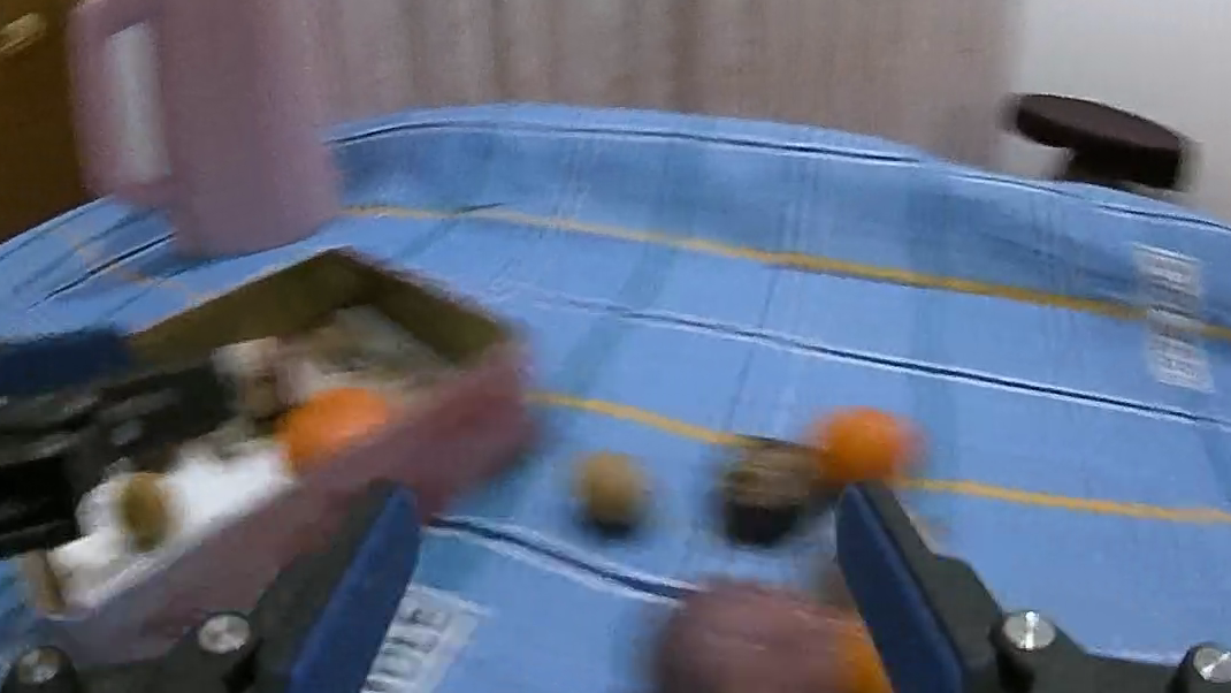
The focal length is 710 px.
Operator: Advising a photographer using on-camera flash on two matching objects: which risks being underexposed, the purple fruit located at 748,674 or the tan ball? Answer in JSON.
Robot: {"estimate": "the tan ball"}
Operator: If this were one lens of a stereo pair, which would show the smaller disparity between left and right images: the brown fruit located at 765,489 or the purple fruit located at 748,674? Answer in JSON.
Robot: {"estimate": "the brown fruit"}
